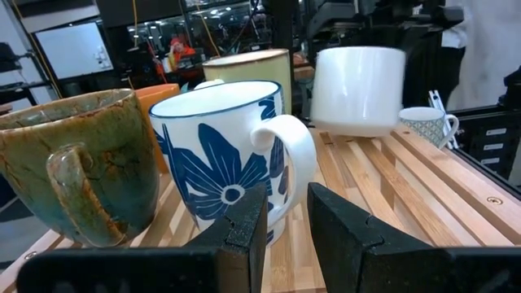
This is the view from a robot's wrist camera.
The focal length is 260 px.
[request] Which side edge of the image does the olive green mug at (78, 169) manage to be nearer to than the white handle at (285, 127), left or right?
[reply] left
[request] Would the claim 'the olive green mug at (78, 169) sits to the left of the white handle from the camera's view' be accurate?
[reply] yes
